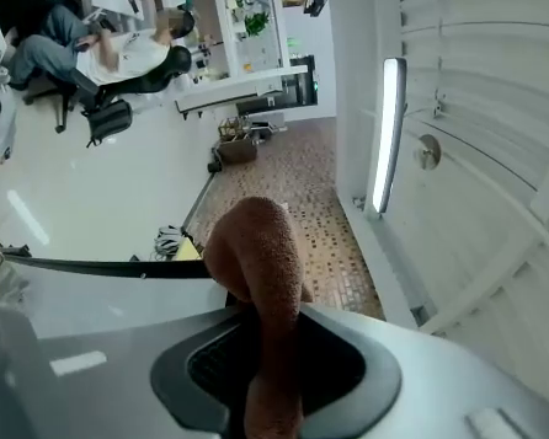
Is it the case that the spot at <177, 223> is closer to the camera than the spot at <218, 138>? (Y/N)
Y.
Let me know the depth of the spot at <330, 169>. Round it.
Roughly 10 ft.
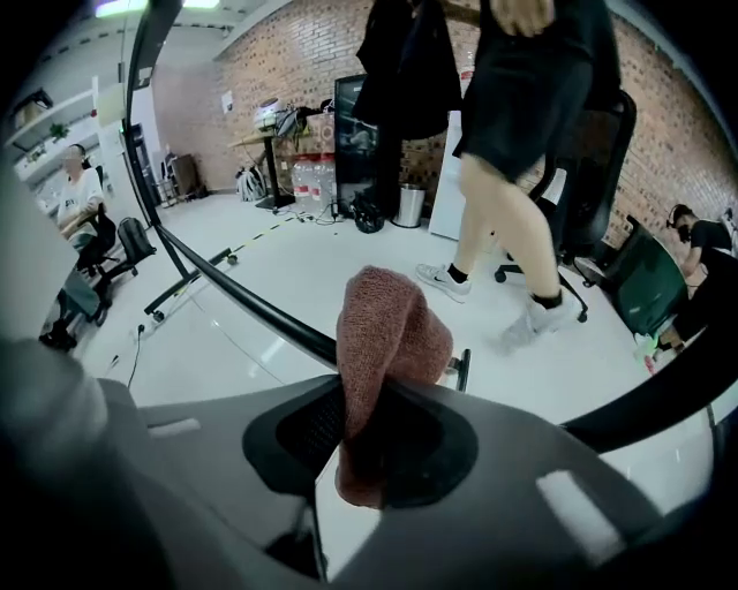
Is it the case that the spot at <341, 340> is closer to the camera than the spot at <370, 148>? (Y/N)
Y.
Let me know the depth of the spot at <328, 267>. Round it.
Roughly 3 ft.
